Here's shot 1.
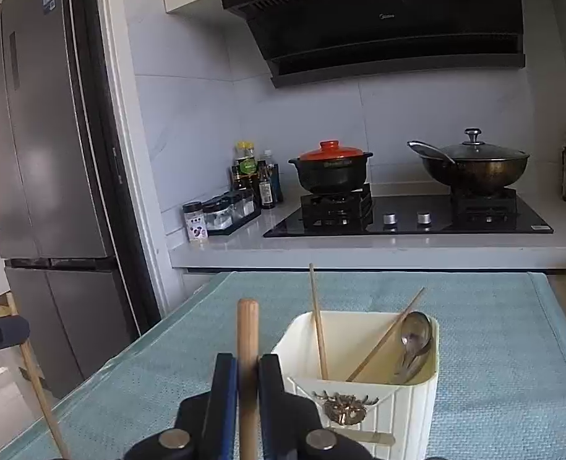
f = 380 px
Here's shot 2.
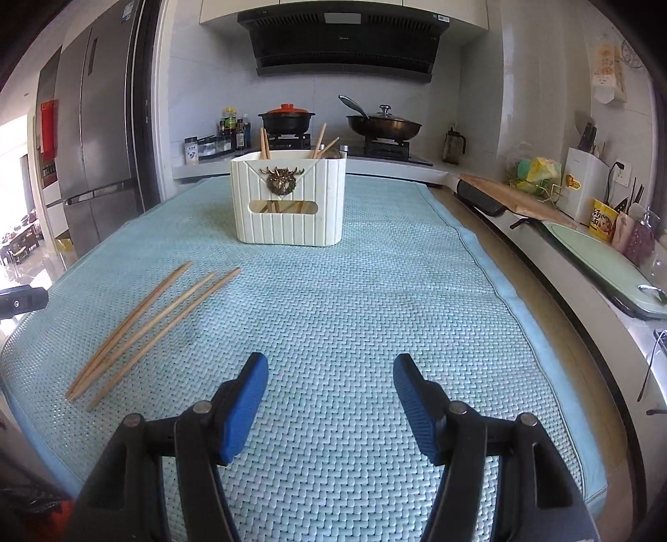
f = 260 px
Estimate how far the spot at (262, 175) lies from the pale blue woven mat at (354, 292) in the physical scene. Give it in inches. The distance is about 7.5 inches.
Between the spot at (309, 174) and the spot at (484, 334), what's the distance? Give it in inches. Estimated: 10.8 inches.
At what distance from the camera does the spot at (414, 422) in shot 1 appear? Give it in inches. Around 11.4 inches.
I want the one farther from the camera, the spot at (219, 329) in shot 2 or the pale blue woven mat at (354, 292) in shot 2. The pale blue woven mat at (354, 292) in shot 2, it's more distant.
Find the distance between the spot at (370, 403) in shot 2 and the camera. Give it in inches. Around 6.6 inches.
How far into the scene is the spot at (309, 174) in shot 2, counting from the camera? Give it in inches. Depth: 11.8 inches.
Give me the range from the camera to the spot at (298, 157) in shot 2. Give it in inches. Estimated at 15.5 inches.
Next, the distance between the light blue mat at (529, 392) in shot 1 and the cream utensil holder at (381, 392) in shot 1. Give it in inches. It comes to 10.4 inches.
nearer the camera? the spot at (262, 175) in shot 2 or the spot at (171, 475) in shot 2 Going with the spot at (171, 475) in shot 2.
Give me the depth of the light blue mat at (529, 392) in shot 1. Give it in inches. The depth is 15.0 inches.
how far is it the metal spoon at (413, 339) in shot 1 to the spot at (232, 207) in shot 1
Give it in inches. 33.7 inches
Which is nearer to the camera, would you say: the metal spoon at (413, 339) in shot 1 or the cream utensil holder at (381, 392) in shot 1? The cream utensil holder is closer.
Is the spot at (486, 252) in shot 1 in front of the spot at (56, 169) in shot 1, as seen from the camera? yep
